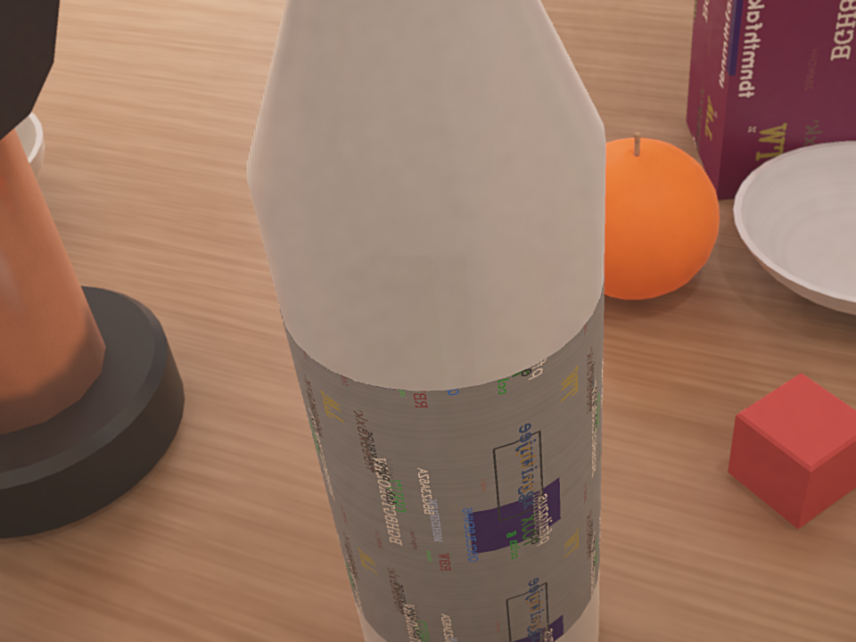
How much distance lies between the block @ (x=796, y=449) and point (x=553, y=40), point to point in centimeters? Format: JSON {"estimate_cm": 19.9}
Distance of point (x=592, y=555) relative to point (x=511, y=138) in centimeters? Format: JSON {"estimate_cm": 14.3}
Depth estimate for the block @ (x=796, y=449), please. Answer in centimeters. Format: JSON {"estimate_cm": 34.6}
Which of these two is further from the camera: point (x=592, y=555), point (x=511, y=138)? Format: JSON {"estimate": "point (x=592, y=555)"}
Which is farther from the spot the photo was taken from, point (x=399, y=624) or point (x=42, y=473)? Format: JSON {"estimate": "point (x=42, y=473)"}
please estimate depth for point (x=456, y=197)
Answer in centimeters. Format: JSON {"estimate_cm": 19.1}
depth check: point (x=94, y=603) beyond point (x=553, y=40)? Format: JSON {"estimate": true}
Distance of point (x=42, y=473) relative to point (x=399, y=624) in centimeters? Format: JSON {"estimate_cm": 15.8}
